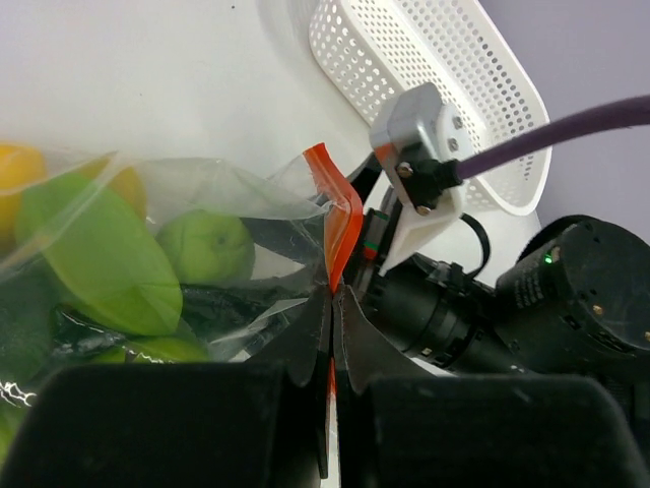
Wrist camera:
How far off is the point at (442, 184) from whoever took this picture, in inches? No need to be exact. Looks like 6 in.
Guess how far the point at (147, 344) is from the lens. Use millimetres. I'd say 239 mm.
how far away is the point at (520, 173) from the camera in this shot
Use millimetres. Around 526 mm.
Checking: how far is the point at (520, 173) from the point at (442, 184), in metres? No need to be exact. Close to 0.44 m.
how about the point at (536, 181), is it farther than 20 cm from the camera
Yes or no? Yes.
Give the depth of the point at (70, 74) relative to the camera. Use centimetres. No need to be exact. 29 cm, roughly.
